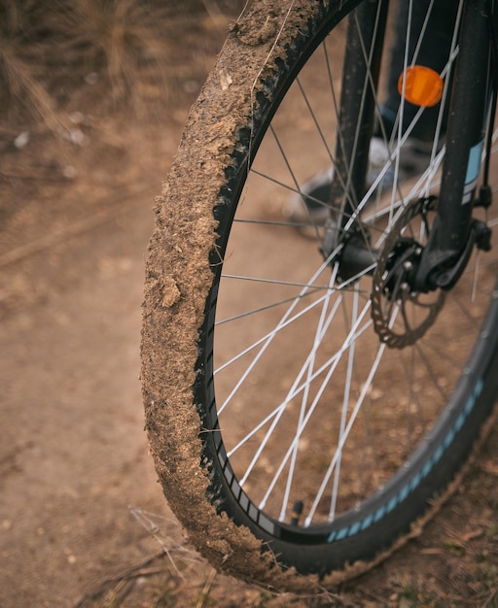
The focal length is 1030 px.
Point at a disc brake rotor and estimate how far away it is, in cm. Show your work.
Pixel: (396, 287)
Opposite edges: (398, 347), (411, 203)
Apparent span = √((411 - 398)² + (347 - 203)²) = 145 px
Physical span ≈ 15.1 cm
Depth = focal length × physical span / apparent span = 1030 × 15.1 / 145 = 107.3 cm
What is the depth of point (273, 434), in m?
1.316
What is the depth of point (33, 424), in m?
1.339
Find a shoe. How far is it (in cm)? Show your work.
Pixel: (377, 161)
Opposite edges: (286, 214), (432, 144)
Apparent span = √((432 - 286)² + (214 - 144)²) = 162 px
Physical span ≈ 25.6 cm
Depth = focal length × physical span / apparent span = 1030 × 25.6 / 162 = 162.8 cm
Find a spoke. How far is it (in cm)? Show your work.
Pixel: (344, 413)
Opposite edges: (331, 520), (356, 294)
Apparent span = √((356 - 331)² + (520 - 294)²) = 227 px
Physical span ≈ 25.3 cm
Depth = focal length × physical span / apparent span = 1030 × 25.3 / 227 = 114.8 cm
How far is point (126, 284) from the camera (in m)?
1.585
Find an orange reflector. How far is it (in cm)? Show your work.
Pixel: (421, 85)
Opposite edges: (401, 75), (441, 97)
Apparent span = √((441 - 401)² + (97 - 75)²) = 46 px
Physical span ≈ 4.6 cm
Depth = focal length × physical span / apparent span = 1030 × 4.6 / 46 = 103.0 cm
